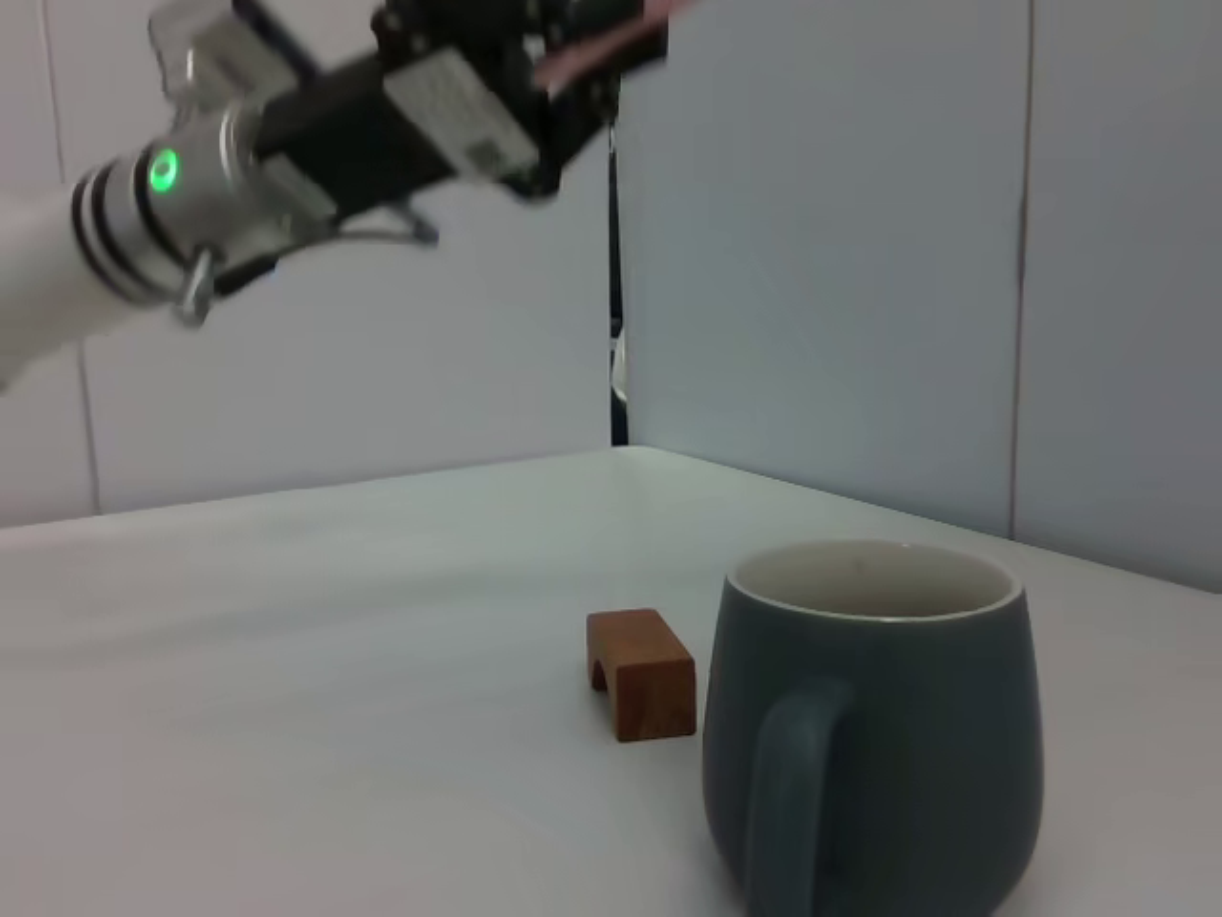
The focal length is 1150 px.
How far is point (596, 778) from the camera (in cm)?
39.2
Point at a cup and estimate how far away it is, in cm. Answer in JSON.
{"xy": [879, 744], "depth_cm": 27.3}
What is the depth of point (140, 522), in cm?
78.4
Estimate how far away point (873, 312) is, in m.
0.76
